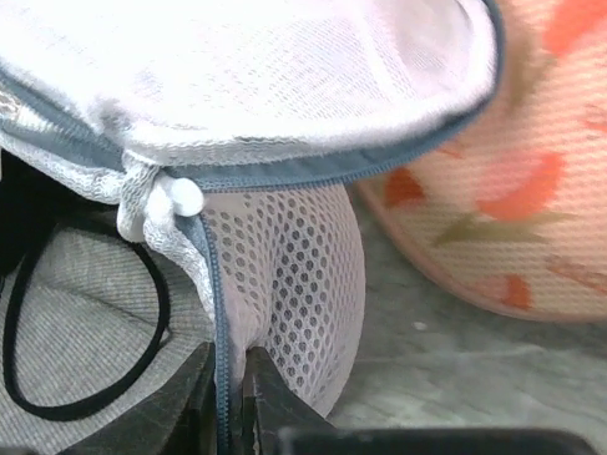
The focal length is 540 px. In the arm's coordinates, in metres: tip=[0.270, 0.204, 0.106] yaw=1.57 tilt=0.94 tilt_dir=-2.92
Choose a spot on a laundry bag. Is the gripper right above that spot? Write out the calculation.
Laundry bag: at (582, 212)
Going straight down, the gripper lands at: (305, 340)
Gap right in the image ≈ 0.099 m
Gap up in the image ≈ 0.044 m
Image right, in the arm's axes = (cos(yaw), sin(yaw)) = (cos(1.57), sin(1.57)) = (0.001, 1.000)
Image up, in the arm's axes = (-sin(yaw), cos(yaw)) = (-1.000, 0.001)
Move = gap right × image right + gap up × image up = 0.099 × (0.001, 1.000) + 0.044 × (-1.000, 0.001) = (-0.044, 0.099) m
Goal = tip + move = (0.270, 0.204) + (-0.044, 0.099) = (0.226, 0.303) m
Length of the move = √((-0.044)² + 0.099²) = 0.108 m
Lined up (within 0.02 m)? 0.108 ≥ 0.02, so no
